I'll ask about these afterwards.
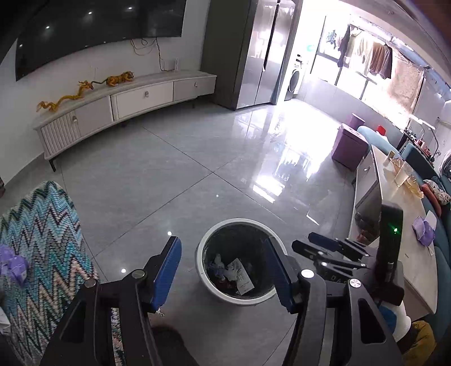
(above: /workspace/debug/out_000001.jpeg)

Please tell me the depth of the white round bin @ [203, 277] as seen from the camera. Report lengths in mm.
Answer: 371
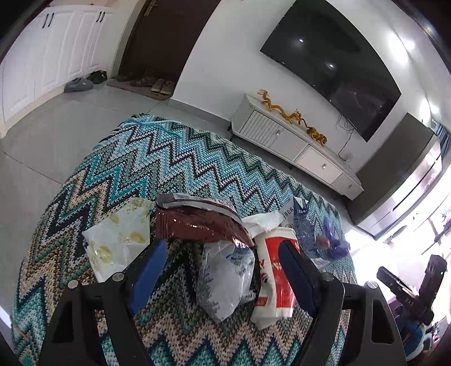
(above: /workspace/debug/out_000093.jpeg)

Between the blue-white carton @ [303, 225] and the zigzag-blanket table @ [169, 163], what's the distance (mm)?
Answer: 220
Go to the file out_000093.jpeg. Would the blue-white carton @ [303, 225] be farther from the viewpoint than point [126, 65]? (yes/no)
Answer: No
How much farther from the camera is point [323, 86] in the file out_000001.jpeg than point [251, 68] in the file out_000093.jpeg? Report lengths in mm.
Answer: 1475
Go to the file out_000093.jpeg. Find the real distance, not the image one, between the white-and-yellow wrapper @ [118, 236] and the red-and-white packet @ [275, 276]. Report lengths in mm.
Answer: 157
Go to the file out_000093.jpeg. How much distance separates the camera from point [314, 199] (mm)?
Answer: 395
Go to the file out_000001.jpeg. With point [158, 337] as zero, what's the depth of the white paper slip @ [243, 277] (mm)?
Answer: 186
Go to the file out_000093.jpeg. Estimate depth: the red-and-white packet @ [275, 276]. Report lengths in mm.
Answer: 166
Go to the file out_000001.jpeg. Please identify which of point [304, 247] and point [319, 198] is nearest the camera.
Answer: point [304, 247]
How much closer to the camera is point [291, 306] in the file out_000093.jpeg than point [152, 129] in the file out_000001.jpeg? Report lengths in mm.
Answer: 1141
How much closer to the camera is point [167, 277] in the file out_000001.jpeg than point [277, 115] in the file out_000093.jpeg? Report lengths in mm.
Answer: 1147
